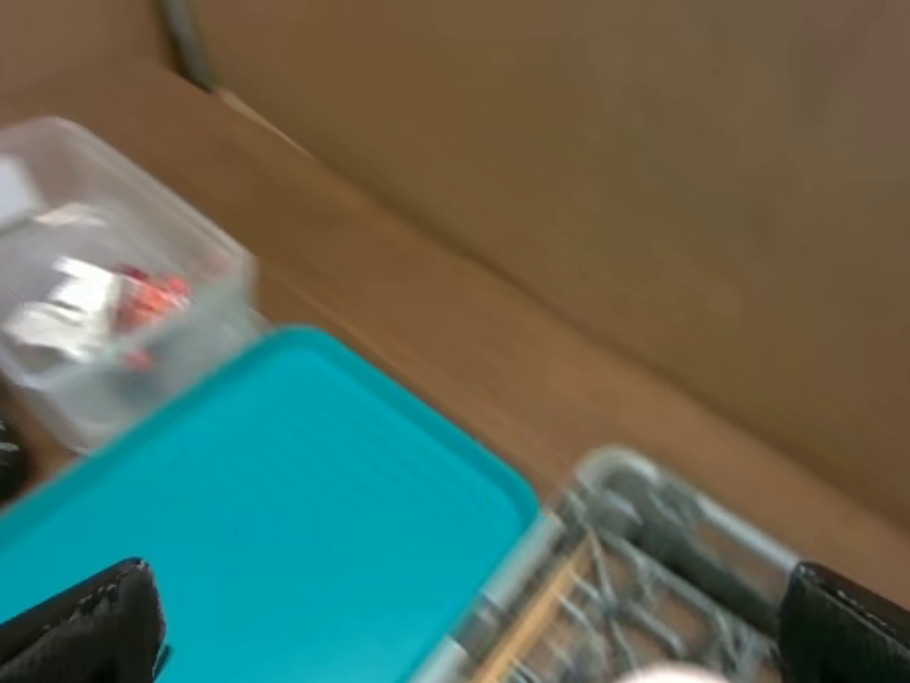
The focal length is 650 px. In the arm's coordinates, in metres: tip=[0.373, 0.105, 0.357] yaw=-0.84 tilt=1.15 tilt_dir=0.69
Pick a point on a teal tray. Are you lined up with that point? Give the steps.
Teal tray: at (233, 499)
Where the gripper would land if lowered straight down: below the image
Gap right in the image ≈ -0.149 m
Gap up in the image ≈ 0.206 m
Image right, in the arm's axes = (cos(yaw), sin(yaw)) = (cos(-0.84), sin(-0.84)) = (0.667, -0.745)
Image up, in the arm's axes = (-sin(yaw), cos(yaw)) = (0.745, 0.667)
Move = gap right × image right + gap up × image up = -0.149 × (0.667, -0.745) + 0.206 × (0.745, 0.667) = (0.054, 0.248) m
Goal = tip + move = (0.373, 0.105) + (0.054, 0.248) = (0.427, 0.353) m
Length of the move = √(0.054² + 0.248²) = 0.254 m
Lined up (within 0.02 m)? 0.254 ≥ 0.02, so no
